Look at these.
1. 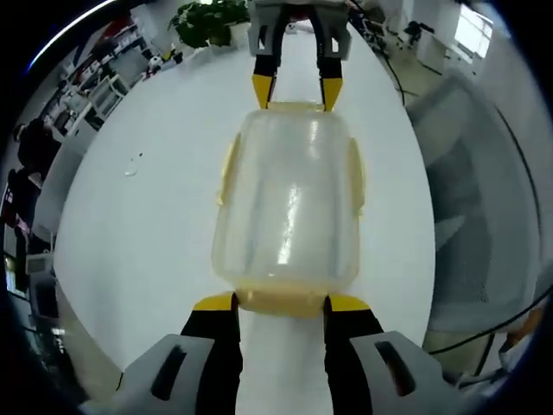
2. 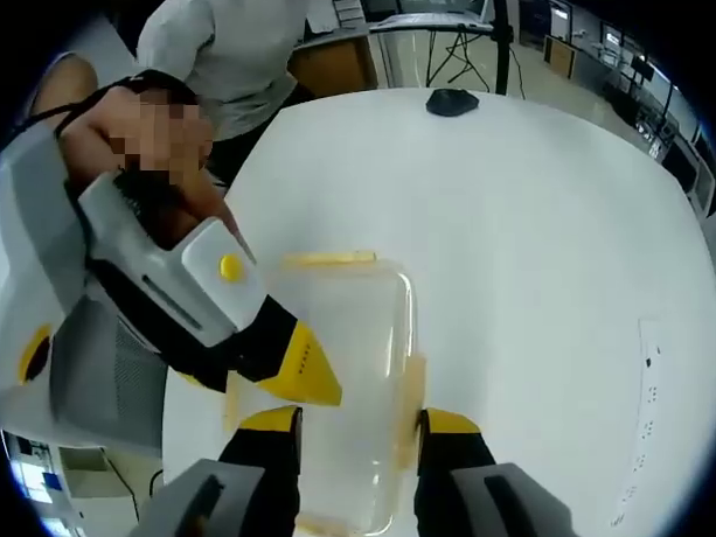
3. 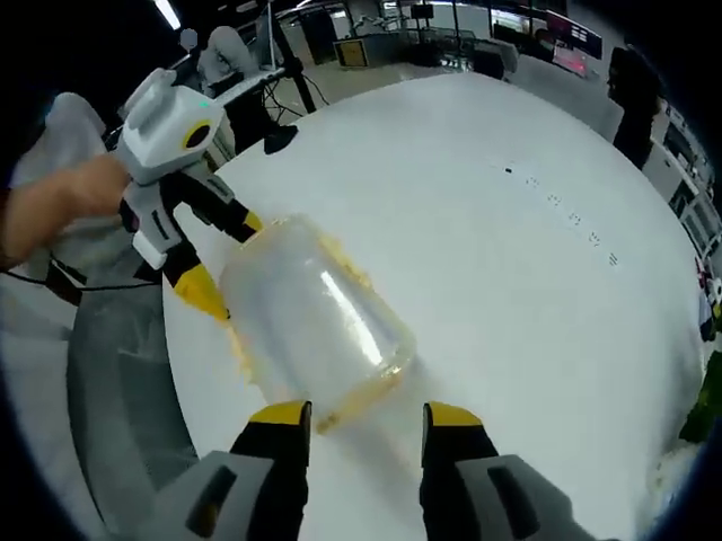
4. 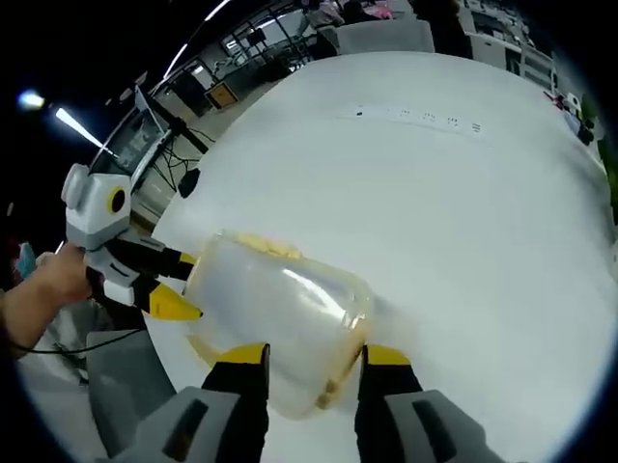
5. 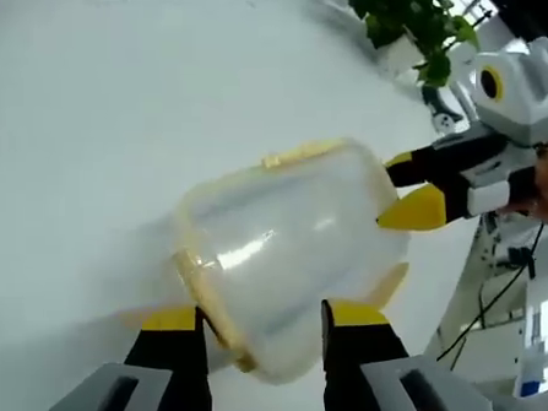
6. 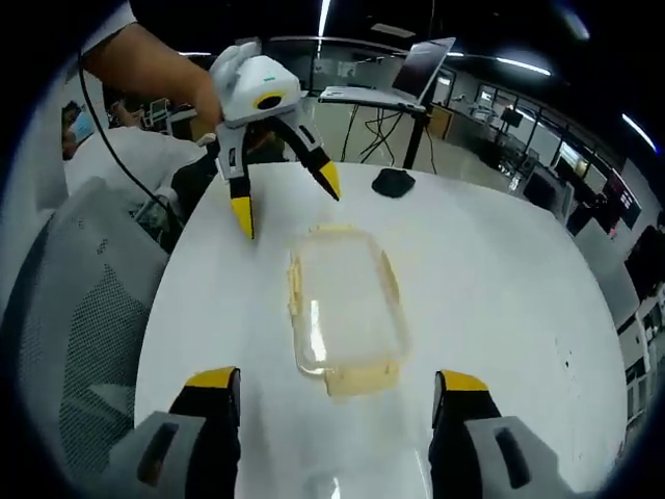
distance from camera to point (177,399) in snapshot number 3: 24.4 cm
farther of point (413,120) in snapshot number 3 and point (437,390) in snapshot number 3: point (413,120) in snapshot number 3
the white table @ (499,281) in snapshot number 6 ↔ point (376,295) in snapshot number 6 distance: 21.2 cm
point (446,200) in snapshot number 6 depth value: 39.8 cm
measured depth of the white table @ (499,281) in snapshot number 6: 26.9 cm
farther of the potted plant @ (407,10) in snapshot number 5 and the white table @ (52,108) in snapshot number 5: the potted plant
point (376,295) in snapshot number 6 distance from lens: 23.6 cm
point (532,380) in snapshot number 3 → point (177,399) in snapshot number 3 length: 44.9 cm
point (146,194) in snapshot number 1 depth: 28.2 cm
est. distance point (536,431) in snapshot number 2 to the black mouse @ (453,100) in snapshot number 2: 44.4 cm
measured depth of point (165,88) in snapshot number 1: 45.1 cm
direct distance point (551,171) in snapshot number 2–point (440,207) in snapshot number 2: 19.2 cm
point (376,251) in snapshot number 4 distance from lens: 19.8 cm
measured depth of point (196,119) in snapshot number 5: 21.3 cm
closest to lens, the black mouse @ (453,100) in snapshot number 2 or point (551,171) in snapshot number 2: point (551,171) in snapshot number 2
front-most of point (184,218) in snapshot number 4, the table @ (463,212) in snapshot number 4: the table @ (463,212) in snapshot number 4
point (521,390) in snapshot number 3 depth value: 17.0 cm
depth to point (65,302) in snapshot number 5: 11.5 cm
